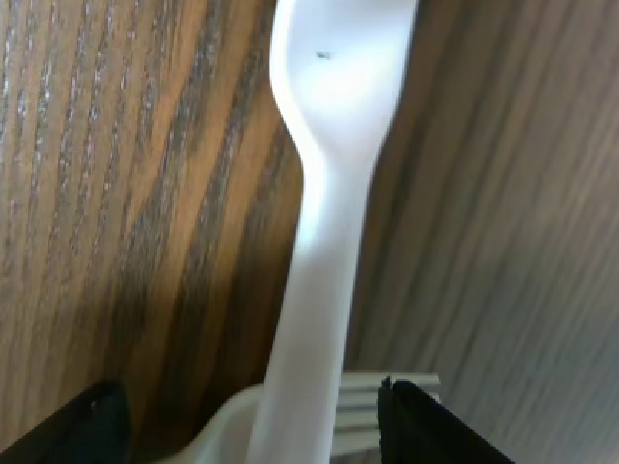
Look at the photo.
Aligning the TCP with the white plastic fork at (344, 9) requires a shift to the right.
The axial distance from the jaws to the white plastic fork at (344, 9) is 0.02 metres.
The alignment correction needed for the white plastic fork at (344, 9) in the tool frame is 0.02 metres right and 0.07 metres up.
